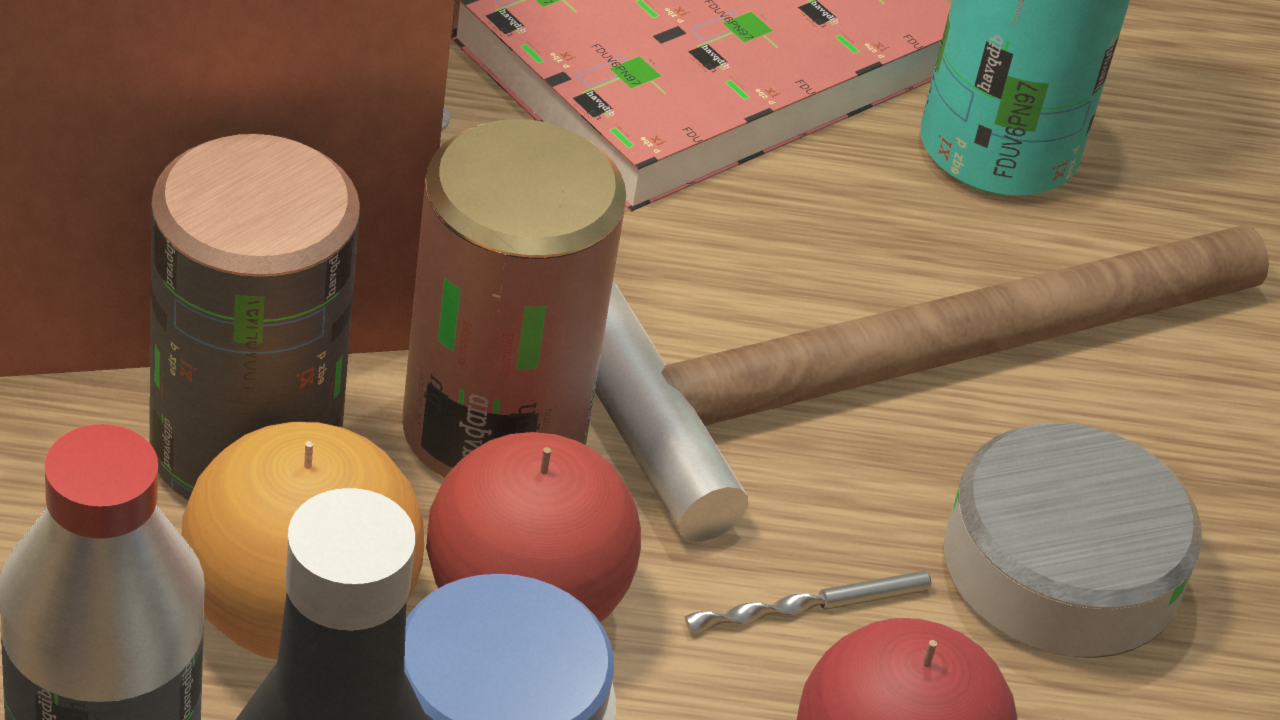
how far is it the bottle at <102, 593> to the can at <247, 296>
In mm, please. Reply in plain English.
=> The distance separating the bottle at <102, 593> and the can at <247, 296> is roughly 152 mm.
Find the distance between the surface at <1203, 390> and the camera. In mm, please. Reply in plain English.
=> In camera coordinates, the surface at <1203, 390> has a depth of 1095 mm.
Does the bottle at <102, 593> lie farther from the camera than the can at <247, 296>? Answer yes or no.
=> no
How far from the surface at <486, 303> is the surface at <1203, 390> (mm)? Reply in plain English.
=> The segment joining the surface at <1203, 390> and the surface at <486, 303> has a length of 304 mm.
